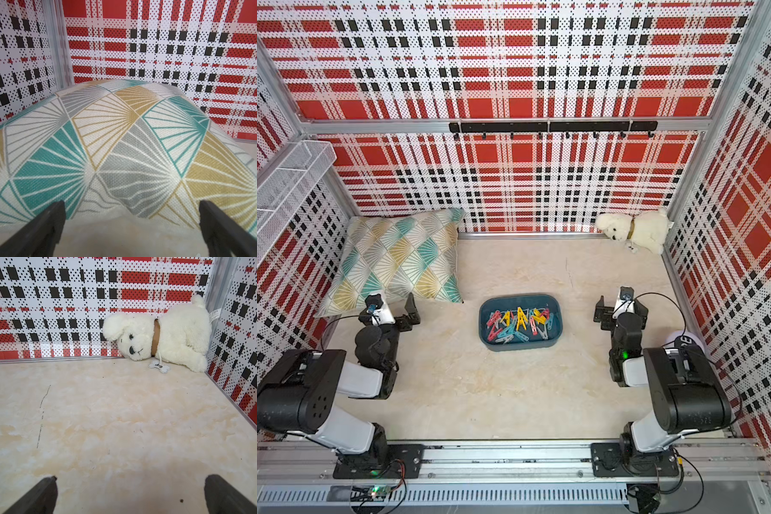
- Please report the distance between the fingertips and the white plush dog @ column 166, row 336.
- My estimate: 36.1 cm.
